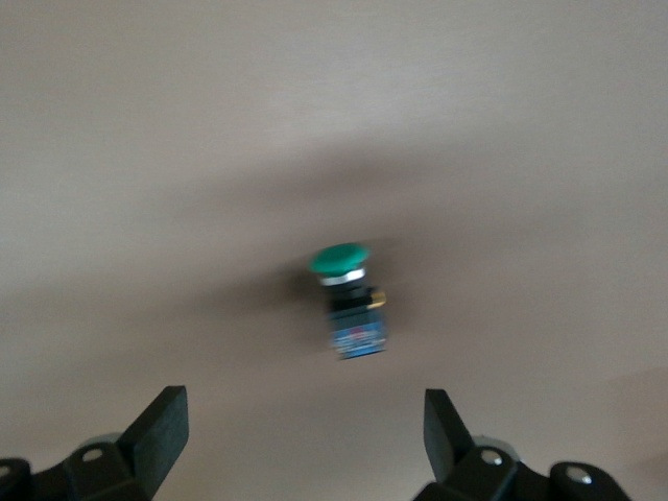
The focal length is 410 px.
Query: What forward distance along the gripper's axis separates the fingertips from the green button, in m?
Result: 0.119 meters
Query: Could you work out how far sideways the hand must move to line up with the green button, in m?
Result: Right by 0.011 meters
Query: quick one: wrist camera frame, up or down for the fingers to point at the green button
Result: Up
